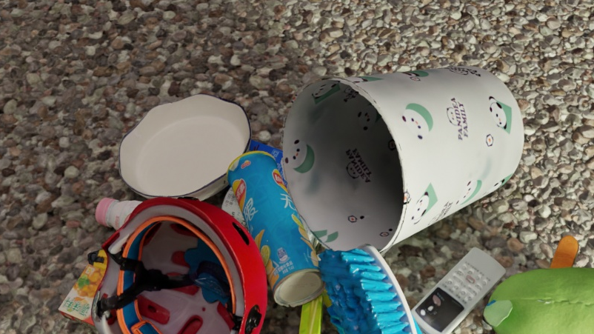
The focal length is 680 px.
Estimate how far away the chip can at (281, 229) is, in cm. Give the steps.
Edges: (246, 152), (307, 303)
Physical span parallel to the image plane ≈ 20.8 cm
Span in pixels = sqrt((307 - 246)^2 + (303 - 152)^2) = 163 px
Distance = focal length * physical span / span in pixels = 680 * 20.8 / 163 = 86.8 cm
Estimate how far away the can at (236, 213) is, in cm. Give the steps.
Edges: (223, 199), (318, 253)
Physical span parallel to the image plane ≈ 15.5 cm
Span in pixels = sqrt((318 - 223)^2 + (253 - 199)^2) = 109 px
Distance = focal length * physical span / span in pixels = 680 * 15.5 / 109 = 96.7 cm
